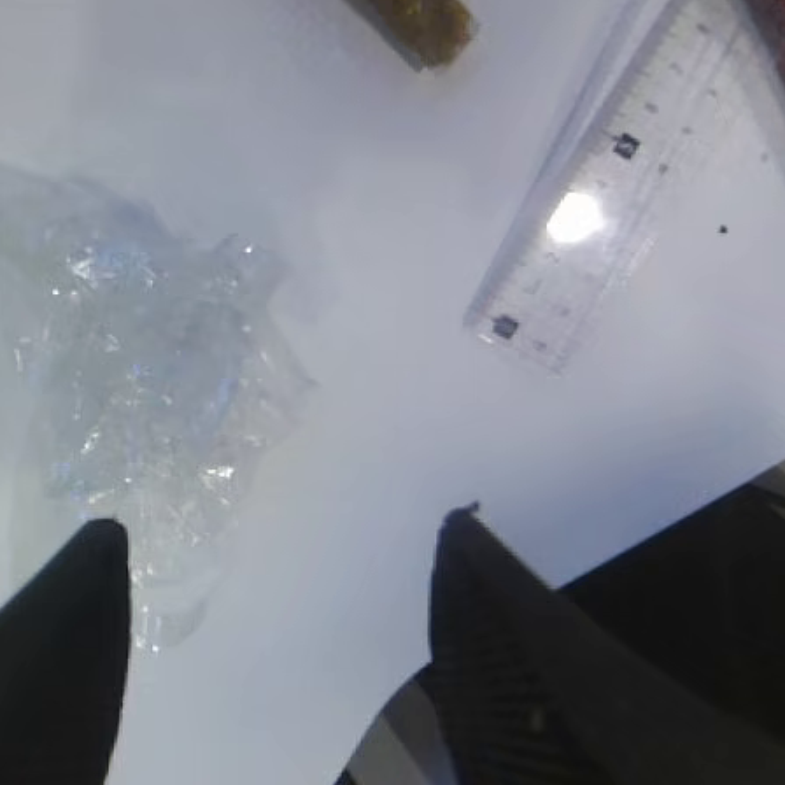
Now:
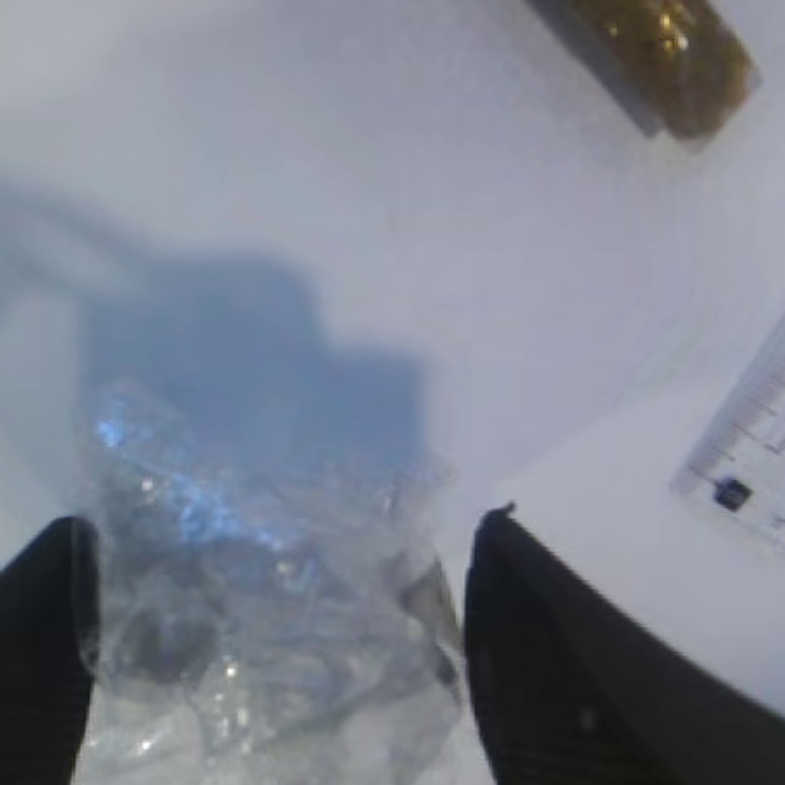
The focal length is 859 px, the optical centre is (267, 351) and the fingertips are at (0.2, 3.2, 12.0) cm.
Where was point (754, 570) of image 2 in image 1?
[529, 385]
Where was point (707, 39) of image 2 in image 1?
out of view
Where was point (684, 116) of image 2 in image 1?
[426, 49]
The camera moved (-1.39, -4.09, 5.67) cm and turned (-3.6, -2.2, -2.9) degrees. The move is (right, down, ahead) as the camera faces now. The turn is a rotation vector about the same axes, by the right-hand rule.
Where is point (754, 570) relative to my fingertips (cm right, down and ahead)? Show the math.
In image 1: (529, 385)
Lens distortion: small
With the camera's turn undone = (529, 385) rotated by (3.6, 2.2, 2.9) degrees = (564, 345)
Shift in y = 345 − 570 = -225 px
Pixels from centre = 345 − 351 = -6 px
Depth = (focal length × move down − pixels from centre × move ahead) / shift = (859 × (-4.09) − (-6) × 5.67) / (-225) = (-3513.31 − (-34.02)) / (-225) = -3479.29 / (-225) = 15.5 cm
Right of the camera = (x − centre x) × depth / focal length = (754 − 267) × 15.5 / 859 = 8.8 cm
Down from the camera = (y − centre y) × depth / focal length = (570 − 351) × 15.5 / 859 = 4.0 cm
From the fingertips = (right, down, depth) − fingertips = (8.8, 4.0, 15.5) − (0.2, 3.2, 12.0) = (8.6, 0.8, 3.5) cm
Between the fingers? no
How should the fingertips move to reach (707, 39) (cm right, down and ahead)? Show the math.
In image 1: out of view, so can't triangulate
Depth ≈ 11.7 cm
Right of the camera = (x − centre x) × depth / focal length = (707 − 267) × 11.7 / 859 = 6.0 cm
Down from the camera = (y − centre y) × depth / focal length = (39 − 351) × 11.7 / 859 = -4.2 cm
From the fingertips = (right, down, depth) − fingertips = (6.0, -4.2, 11.7) − (0.2, 3.2, 12.0) = (5.8, -7.4, -0.3) cm
Between the fingers? no
